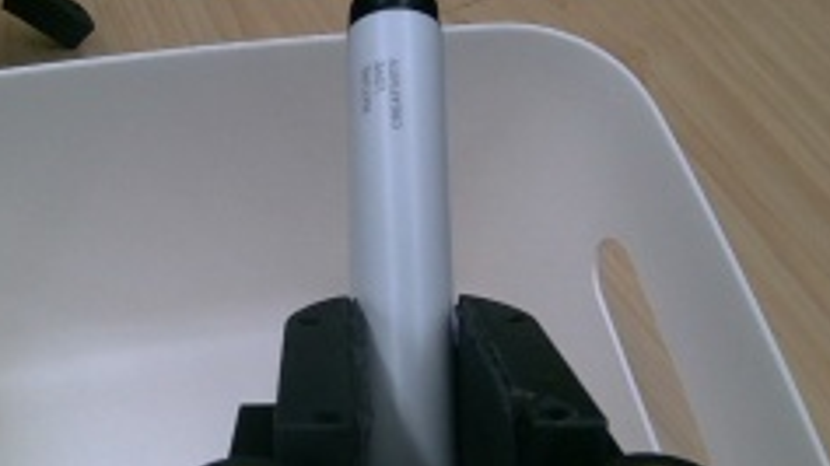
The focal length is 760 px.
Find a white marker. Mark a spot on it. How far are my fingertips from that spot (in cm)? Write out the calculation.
Where the fingertips would meet: at (398, 349), depth ≈ 11.2 cm
White marker: at (397, 134), depth ≈ 11.2 cm
Ahead = object depth - fingertip depth = 11.2 - 11.2 = 0.0 cm
Right of the fingertips ≈ 0.0 cm
Down from the fingertips ≈ -3.2 cm
Straight-line distance = sqrt(ahead^2 + right^2 + down^2) = sqrt(0.0^2 + 0.0^2 + (-3.2)^2) = 3.2 cm
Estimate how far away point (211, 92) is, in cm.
21.4
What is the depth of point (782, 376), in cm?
16.1
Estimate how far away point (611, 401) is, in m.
0.23
